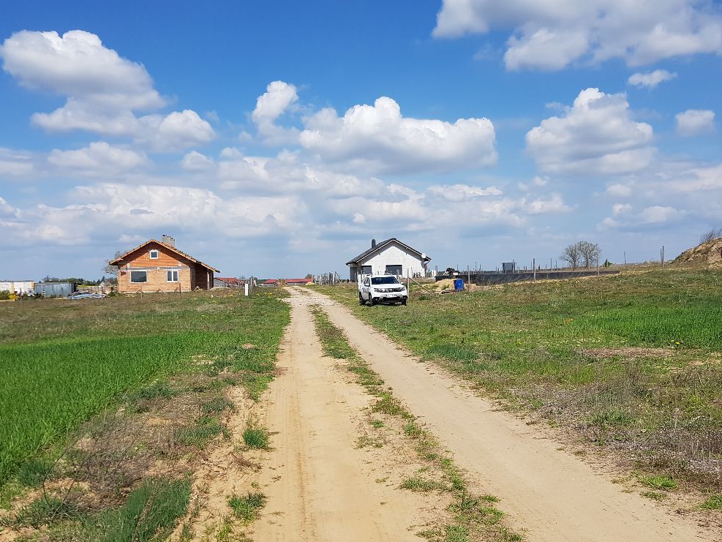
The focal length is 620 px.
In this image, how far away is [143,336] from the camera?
27.7 m

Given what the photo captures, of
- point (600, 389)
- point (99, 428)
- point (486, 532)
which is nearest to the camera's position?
point (486, 532)

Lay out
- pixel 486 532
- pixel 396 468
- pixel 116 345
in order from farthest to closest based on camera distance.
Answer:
pixel 116 345, pixel 396 468, pixel 486 532

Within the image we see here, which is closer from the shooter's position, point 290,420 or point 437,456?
point 437,456

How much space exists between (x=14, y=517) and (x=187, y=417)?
4.83 metres

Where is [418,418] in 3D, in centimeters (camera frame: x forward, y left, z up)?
(1109, -103, -263)

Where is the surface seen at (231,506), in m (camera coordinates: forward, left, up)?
(7.12, 1.49, -2.71)

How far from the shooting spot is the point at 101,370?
15604 millimetres

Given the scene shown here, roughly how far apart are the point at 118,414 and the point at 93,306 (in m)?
44.0

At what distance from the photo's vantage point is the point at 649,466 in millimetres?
8075

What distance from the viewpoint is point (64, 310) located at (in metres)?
50.2

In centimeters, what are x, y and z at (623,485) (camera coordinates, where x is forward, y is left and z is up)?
(748, -315, -257)

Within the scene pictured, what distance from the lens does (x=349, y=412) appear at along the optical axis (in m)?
11.7

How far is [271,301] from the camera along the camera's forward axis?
51.0 meters

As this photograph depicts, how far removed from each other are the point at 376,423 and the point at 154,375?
761 cm

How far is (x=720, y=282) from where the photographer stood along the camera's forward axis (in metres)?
37.7

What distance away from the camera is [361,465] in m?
8.56

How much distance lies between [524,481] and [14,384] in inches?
454

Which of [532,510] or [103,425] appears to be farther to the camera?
[103,425]

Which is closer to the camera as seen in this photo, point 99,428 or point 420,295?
point 99,428

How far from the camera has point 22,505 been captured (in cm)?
700

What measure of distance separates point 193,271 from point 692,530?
69.8m

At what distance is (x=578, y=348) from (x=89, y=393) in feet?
43.3
